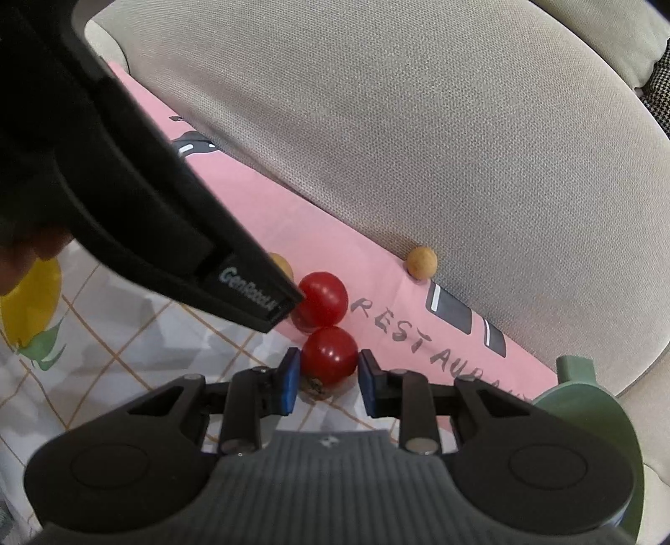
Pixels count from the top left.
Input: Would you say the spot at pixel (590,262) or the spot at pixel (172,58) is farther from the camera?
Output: The spot at pixel (172,58).
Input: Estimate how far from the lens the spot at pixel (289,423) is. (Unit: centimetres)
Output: 14.1 cm.
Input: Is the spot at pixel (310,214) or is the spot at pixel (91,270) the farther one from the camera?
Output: The spot at pixel (310,214).
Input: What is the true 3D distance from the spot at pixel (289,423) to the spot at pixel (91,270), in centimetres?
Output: 13.8 cm.
